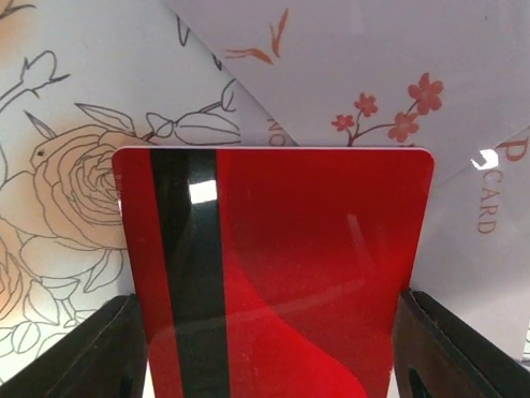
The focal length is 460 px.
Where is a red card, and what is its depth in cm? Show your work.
Position in the image: (271, 232)
Edge pixels: (134, 278), (409, 278)
Span in the image = 409 - 134 = 275 px
Real span ~ 5.4 cm
Depth = focal length * real span / span in the image = 460 * 5.4 / 275 = 9.0 cm
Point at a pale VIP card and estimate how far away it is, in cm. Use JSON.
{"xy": [410, 17], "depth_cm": 6.7}
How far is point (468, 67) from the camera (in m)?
0.071
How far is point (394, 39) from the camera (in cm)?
6.9
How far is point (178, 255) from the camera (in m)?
0.087
